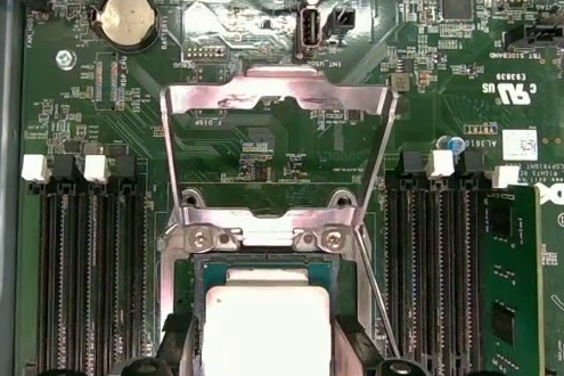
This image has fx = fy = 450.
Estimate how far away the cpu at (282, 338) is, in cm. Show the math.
Physical size ≈ 4.3 cm
Endpoints: (201, 338), (330, 338)
Apparent size = 330 - 201 = 129 px
Distance = focal length · physical size / apparent size = 450 · 4.3 / 129 = 15.0 cm
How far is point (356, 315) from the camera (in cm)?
16.1
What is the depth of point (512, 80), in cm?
16.8
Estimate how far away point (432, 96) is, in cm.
16.7
